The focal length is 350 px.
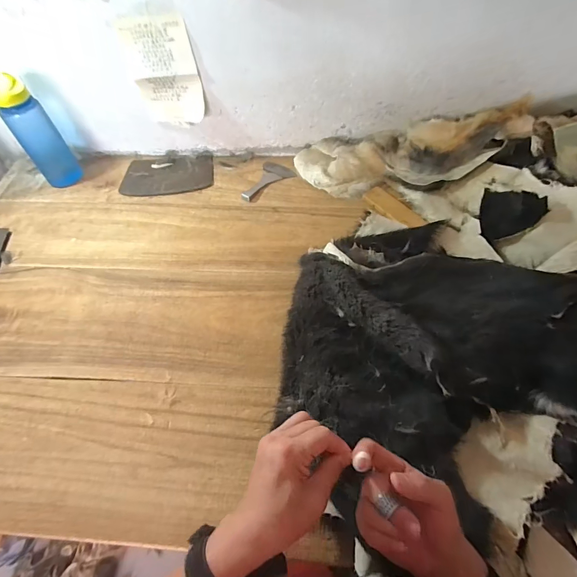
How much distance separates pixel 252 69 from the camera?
2.258 feet

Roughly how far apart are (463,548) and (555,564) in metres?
0.177

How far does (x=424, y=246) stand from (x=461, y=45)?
1.226 feet

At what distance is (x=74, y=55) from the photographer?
709mm

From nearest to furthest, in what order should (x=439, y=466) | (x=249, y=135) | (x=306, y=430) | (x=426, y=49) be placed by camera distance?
(x=306, y=430) → (x=439, y=466) → (x=426, y=49) → (x=249, y=135)

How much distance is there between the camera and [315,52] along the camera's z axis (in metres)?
0.662

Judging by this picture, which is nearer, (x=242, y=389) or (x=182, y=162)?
(x=242, y=389)

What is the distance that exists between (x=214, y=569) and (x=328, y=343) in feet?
0.887

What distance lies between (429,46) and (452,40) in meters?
0.037

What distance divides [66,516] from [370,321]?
46.7 centimetres

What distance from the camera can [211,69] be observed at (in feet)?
2.273

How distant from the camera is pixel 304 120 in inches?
30.47

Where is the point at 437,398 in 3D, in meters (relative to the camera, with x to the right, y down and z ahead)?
(0.185, 0.136, 0.435)

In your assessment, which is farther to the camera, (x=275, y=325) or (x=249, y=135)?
(x=249, y=135)

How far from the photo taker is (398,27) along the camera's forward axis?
61.6 cm

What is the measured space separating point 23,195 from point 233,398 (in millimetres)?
733

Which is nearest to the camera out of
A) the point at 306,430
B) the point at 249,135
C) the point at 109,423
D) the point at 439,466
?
the point at 306,430

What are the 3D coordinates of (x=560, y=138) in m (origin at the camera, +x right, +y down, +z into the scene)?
(0.476, -0.263, 0.615)

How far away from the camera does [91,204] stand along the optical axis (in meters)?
0.793

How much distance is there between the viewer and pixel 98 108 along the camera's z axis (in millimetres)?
799

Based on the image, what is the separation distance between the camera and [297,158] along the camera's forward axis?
81.6 centimetres

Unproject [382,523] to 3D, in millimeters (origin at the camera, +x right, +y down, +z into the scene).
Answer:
(84, 209, 312)

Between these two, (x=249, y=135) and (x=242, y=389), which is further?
(x=249, y=135)
